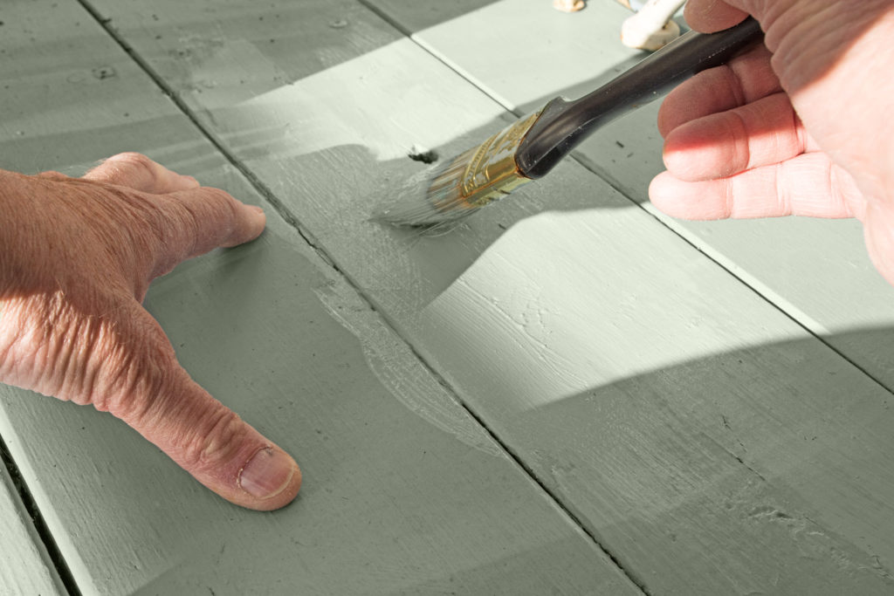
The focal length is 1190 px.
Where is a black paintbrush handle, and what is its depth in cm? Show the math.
Location: (628, 94)
Edges: (515, 158), (754, 21)
Size in the image = √((754 - 515)² + (158 - 21)²) = 275 px
Physical size ≈ 11.3 cm
Depth = focal length · physical size / size in the image = 1190 · 11.3 / 275 = 48.9 cm
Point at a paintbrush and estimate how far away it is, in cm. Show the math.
Location: (558, 133)
Edges: (386, 221), (756, 23)
Size in the image = √((756 - 386)² + (221 - 23)²) = 420 px
Physical size ≈ 17.8 cm
Depth = focal length · physical size / size in the image = 1190 · 17.8 / 420 = 50.4 cm
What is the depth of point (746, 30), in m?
0.476
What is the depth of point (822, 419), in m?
0.512
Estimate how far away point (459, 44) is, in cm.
68.3
